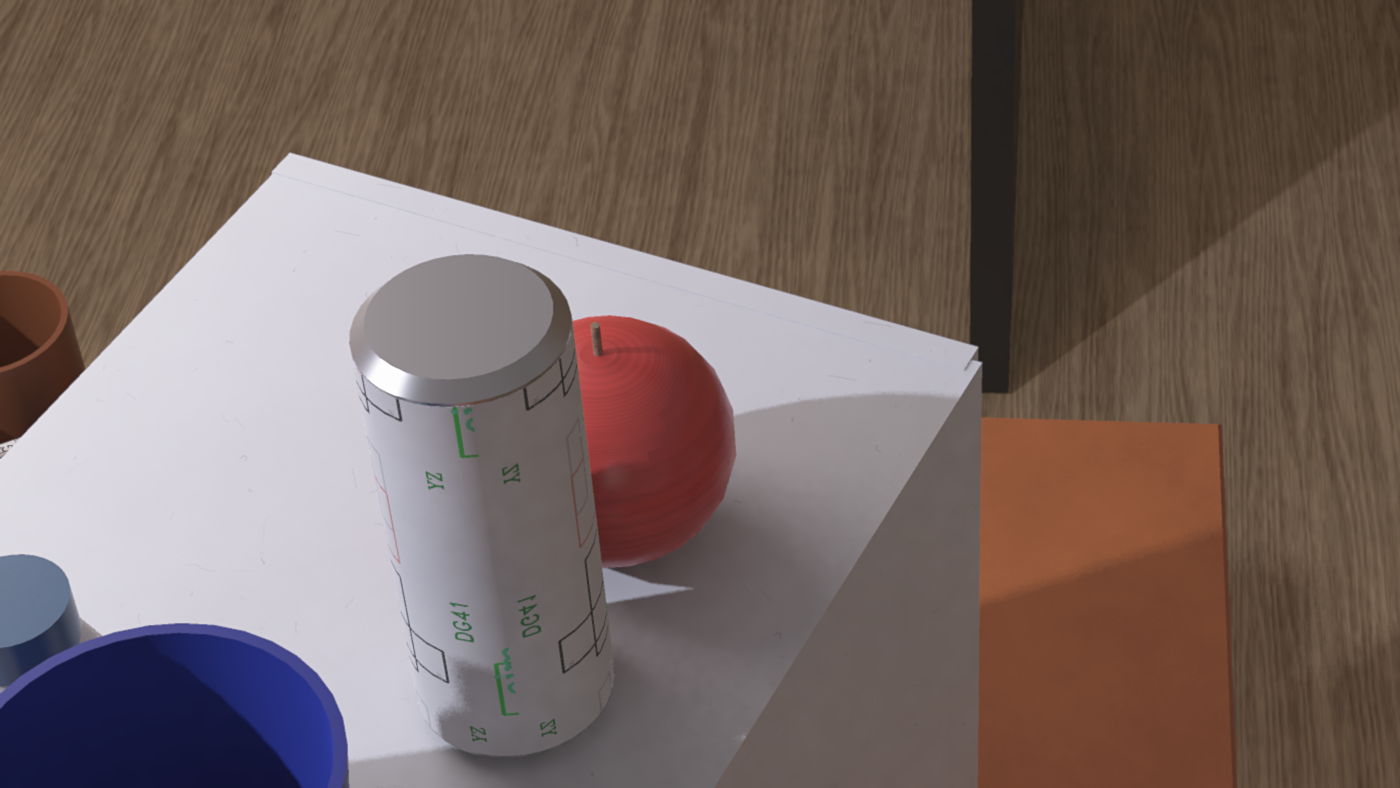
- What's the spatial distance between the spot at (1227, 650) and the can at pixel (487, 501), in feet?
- Estimated: 1.9 feet.
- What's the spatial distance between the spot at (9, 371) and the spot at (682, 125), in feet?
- Estimated: 5.3 feet.
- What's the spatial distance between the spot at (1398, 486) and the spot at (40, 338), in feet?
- Estimated: 4.6 feet.
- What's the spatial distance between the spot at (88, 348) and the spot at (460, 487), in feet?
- Estimated: 6.6 feet.
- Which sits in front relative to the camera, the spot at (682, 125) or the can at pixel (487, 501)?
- I'd say the can at pixel (487, 501).
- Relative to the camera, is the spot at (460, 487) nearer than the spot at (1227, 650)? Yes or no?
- yes
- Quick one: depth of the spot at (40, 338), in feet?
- Close to 4.3 feet.
